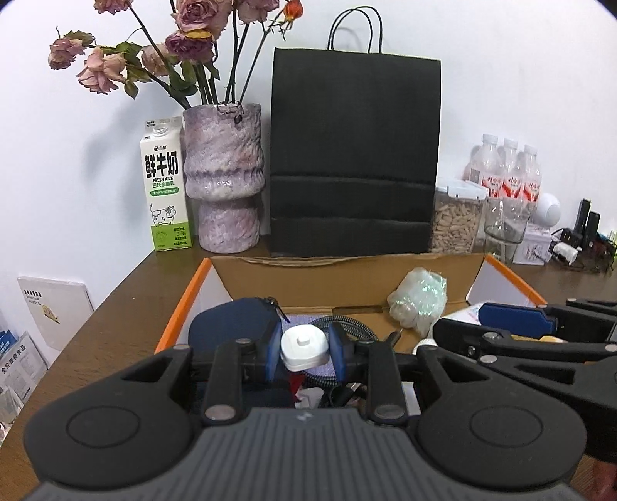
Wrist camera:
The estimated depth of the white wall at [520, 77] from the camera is forty centimetres.
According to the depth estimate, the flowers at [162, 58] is thirty-two centimetres from the camera.
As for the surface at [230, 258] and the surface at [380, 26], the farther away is the surface at [380, 26].
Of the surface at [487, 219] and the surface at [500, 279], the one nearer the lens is the surface at [500, 279].
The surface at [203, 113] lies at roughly thirty-six centimetres from the camera.
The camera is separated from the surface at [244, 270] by thirty centimetres.
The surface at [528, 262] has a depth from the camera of forty-four centimetres.
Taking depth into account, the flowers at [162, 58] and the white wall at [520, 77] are seventy centimetres apart.
